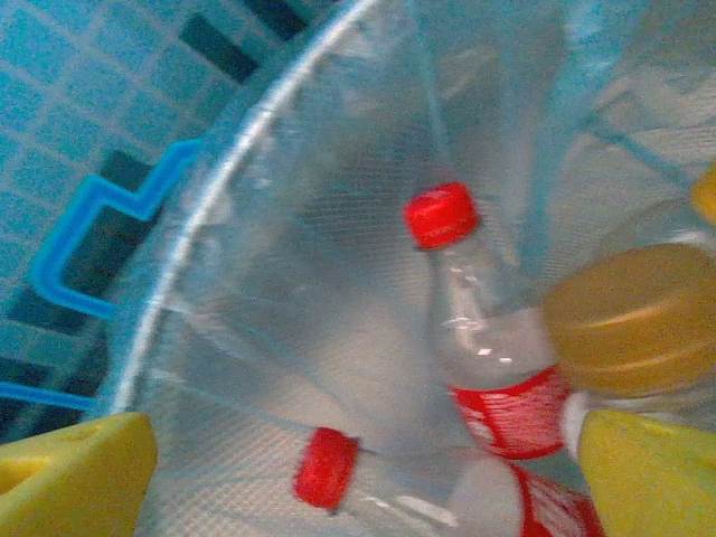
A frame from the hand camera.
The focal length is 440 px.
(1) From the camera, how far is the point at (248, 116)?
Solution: roughly 6.1 in
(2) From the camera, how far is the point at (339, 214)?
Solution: roughly 7.0 in
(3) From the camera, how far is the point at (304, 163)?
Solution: roughly 6.3 in
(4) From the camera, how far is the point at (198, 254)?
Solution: roughly 6.4 in
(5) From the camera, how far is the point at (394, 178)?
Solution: roughly 6.9 in
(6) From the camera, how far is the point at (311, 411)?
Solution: roughly 7.9 in
